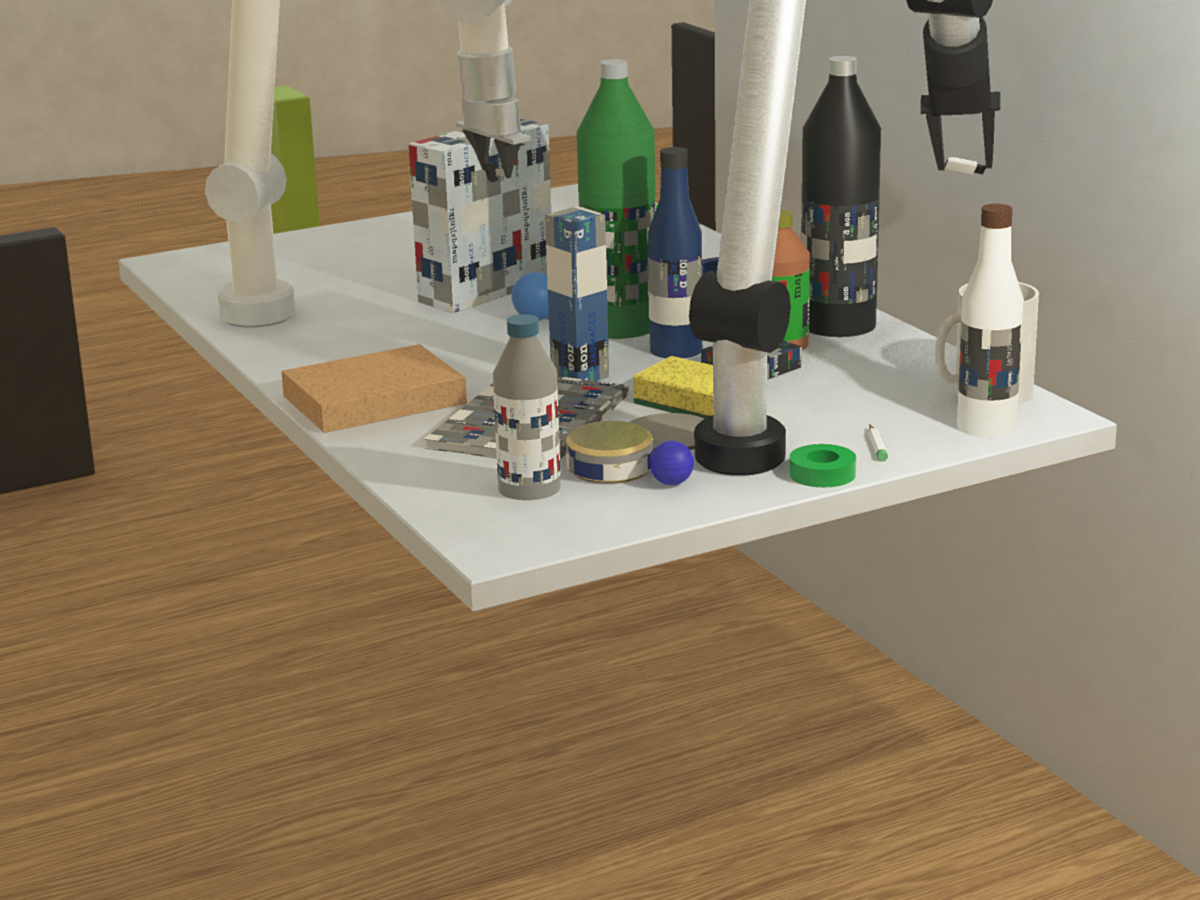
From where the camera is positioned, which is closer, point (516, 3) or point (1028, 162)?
point (1028, 162)

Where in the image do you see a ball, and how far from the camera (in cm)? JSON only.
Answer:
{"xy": [671, 463], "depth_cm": 203.2}

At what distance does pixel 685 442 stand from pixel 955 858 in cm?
72.4

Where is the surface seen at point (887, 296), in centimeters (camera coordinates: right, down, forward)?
(38.3, -20.5, 284.1)

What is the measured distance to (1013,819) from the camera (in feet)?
8.613

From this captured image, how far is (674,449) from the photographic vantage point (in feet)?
6.680

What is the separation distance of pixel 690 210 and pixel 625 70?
0.177m

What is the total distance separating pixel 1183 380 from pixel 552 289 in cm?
70.4

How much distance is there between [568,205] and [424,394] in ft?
2.585

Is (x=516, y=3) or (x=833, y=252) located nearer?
(x=833, y=252)

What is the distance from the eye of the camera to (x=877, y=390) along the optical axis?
2.277 meters

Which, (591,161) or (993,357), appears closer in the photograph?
(993,357)

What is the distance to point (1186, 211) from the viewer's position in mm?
2294

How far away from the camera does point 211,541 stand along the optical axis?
344.1 centimetres

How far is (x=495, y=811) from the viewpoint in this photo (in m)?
2.672

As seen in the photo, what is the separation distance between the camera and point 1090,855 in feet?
8.361

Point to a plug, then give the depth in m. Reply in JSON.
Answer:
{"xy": [964, 166], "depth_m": 2.464}

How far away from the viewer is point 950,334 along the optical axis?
8.956 feet

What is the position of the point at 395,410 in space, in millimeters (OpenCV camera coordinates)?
(-214, -41, 2234)
